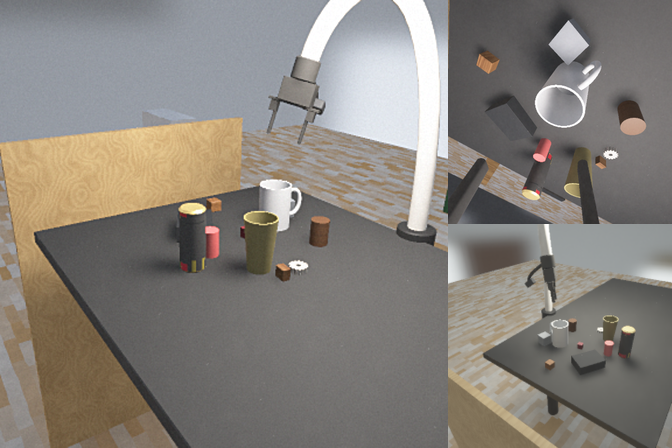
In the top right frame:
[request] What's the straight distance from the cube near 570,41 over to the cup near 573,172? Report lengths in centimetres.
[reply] 29.1 centimetres.
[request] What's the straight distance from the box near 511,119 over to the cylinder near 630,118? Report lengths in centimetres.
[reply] 27.0 centimetres.
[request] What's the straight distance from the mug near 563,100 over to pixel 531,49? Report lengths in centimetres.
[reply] 12.0 centimetres.
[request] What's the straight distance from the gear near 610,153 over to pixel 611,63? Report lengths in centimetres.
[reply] 24.0 centimetres.
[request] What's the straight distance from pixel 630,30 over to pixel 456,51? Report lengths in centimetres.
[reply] 36.0 centimetres.
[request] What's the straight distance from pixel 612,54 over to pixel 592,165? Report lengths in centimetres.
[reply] 34.5 centimetres.
